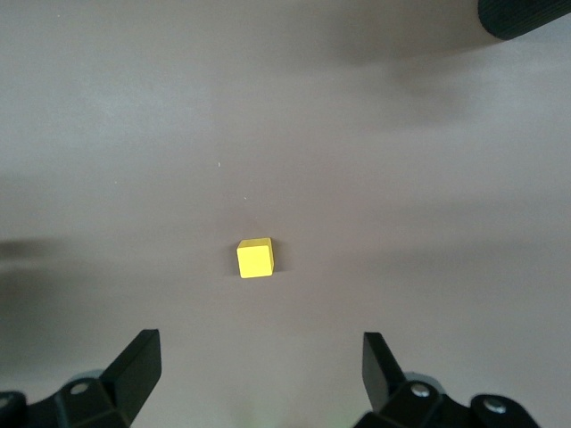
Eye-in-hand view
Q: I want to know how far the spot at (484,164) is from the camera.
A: 543 millimeters
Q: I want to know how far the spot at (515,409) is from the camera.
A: 94 millimeters
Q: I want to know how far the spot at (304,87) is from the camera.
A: 526 millimeters
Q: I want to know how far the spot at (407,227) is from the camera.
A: 567 millimeters
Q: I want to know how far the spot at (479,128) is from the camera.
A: 532 millimeters
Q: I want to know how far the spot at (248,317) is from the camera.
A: 607 millimeters
